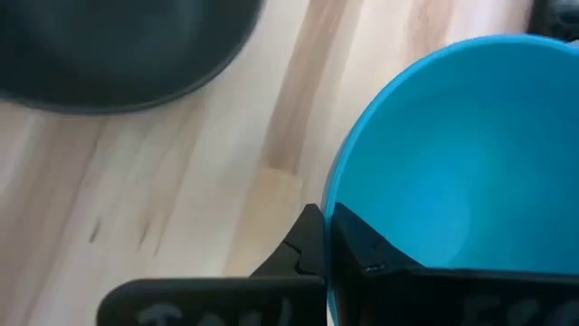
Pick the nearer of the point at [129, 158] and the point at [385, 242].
point at [385, 242]
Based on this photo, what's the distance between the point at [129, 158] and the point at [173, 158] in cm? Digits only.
2.5
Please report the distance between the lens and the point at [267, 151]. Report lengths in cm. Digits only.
21.0
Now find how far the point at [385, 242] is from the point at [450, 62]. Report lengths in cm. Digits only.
7.8
